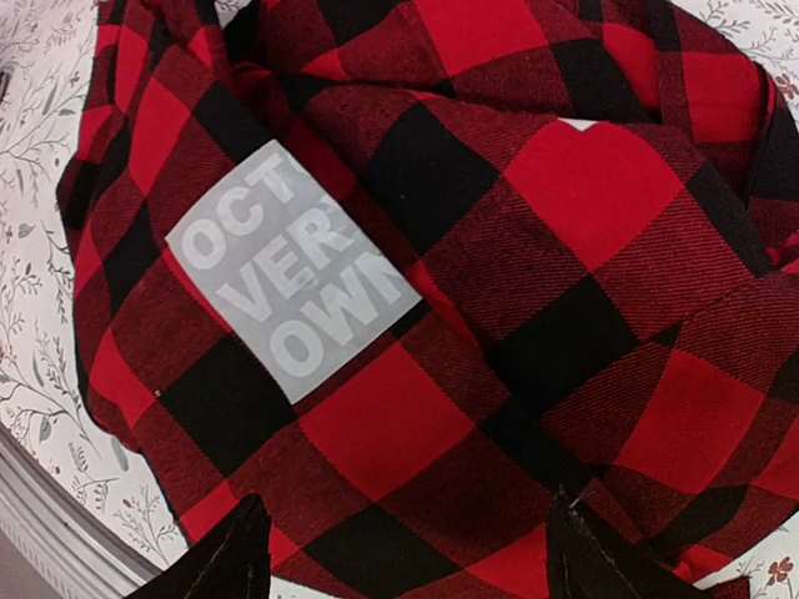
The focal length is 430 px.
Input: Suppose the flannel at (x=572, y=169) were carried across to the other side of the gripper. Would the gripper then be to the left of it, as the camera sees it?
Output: no
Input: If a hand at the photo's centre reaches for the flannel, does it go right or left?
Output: right
